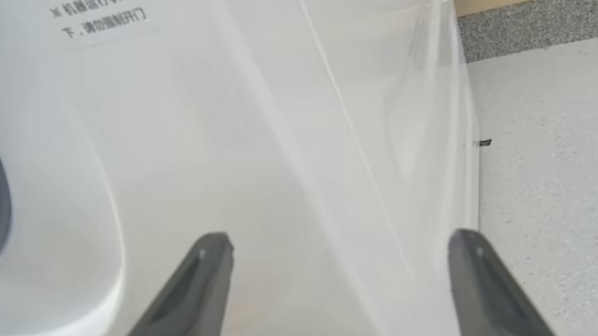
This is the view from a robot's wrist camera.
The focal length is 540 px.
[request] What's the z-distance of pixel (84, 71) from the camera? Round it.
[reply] 7 in
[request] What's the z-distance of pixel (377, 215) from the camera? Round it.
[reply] 10 in
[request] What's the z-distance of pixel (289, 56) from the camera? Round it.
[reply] 7 in
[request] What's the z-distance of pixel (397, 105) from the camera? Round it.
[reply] 12 in
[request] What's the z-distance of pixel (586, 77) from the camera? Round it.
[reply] 29 in
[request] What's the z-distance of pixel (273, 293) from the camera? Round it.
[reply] 10 in
